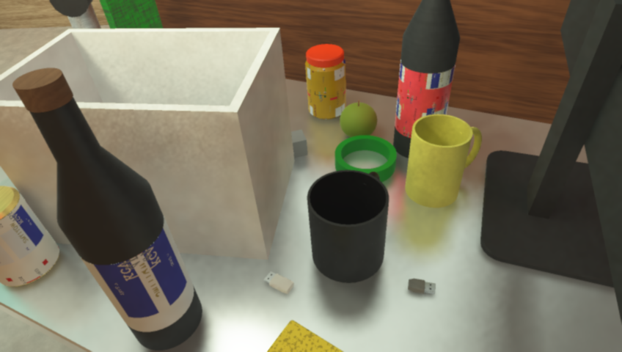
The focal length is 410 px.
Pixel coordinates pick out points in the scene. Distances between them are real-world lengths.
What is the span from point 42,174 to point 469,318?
0.51 metres

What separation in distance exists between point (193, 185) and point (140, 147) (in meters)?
0.07

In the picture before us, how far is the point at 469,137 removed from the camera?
0.52 m

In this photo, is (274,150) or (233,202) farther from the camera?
(274,150)

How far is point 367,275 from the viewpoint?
0.48 m

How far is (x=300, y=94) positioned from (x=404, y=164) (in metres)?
0.29

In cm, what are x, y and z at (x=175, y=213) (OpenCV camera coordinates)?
(-16.1, 4.4, 48.5)

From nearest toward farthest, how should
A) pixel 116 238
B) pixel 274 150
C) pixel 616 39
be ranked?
pixel 116 238 < pixel 616 39 < pixel 274 150

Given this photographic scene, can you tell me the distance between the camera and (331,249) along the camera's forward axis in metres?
0.46

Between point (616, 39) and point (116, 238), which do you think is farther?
point (616, 39)

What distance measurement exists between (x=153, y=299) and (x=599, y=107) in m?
0.48

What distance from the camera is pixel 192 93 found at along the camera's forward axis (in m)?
0.60

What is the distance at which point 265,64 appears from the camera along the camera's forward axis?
18.39 inches

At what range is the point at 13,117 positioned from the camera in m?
0.42

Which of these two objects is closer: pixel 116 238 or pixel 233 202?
pixel 116 238

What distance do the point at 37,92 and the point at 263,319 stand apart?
316 mm

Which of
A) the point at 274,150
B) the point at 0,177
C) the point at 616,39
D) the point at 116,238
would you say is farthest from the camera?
the point at 0,177

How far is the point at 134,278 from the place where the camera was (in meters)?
0.36

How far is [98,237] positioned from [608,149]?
0.46m

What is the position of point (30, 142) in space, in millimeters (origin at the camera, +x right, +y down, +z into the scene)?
(-303, -36, 441)

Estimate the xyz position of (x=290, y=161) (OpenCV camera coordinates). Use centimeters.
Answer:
(-3.2, -2.2, 63.3)

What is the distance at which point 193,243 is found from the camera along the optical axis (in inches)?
20.45

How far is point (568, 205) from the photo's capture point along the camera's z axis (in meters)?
0.55
